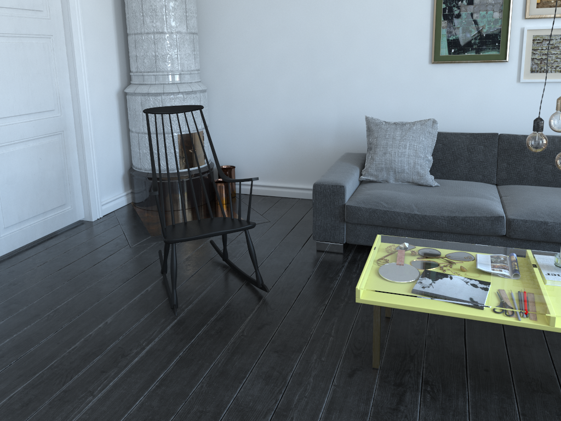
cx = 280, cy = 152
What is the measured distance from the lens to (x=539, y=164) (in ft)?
11.0

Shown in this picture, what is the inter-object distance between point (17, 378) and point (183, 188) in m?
2.25

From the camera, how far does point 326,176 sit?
3315 millimetres

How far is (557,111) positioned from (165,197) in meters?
3.17

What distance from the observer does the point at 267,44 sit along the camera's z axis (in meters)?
4.30

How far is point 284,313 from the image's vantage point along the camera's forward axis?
2508mm

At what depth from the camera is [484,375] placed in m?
1.99

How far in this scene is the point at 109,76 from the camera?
4.13 meters

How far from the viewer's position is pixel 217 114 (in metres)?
4.60

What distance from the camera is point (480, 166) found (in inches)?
138

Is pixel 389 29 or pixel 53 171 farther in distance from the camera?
pixel 389 29

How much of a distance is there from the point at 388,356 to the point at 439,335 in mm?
314

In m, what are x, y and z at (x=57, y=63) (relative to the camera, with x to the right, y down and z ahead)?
(-1.68, -0.68, 3.65)

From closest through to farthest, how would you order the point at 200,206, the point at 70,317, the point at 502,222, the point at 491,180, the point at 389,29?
1. the point at 70,317
2. the point at 502,222
3. the point at 491,180
4. the point at 389,29
5. the point at 200,206

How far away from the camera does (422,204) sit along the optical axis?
10.0ft

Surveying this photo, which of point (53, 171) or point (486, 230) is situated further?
point (53, 171)

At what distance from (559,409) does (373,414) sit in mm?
692

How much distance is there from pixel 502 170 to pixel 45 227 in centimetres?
338

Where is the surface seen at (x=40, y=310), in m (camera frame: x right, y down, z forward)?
(-1.29, 0.85, 2.59)

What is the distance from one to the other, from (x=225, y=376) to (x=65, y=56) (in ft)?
9.13

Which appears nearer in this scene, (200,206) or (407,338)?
(407,338)

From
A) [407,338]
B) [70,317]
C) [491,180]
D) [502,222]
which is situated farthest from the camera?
[491,180]

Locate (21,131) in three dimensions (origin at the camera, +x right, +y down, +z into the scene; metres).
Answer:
(-1.81, -0.15, 3.36)
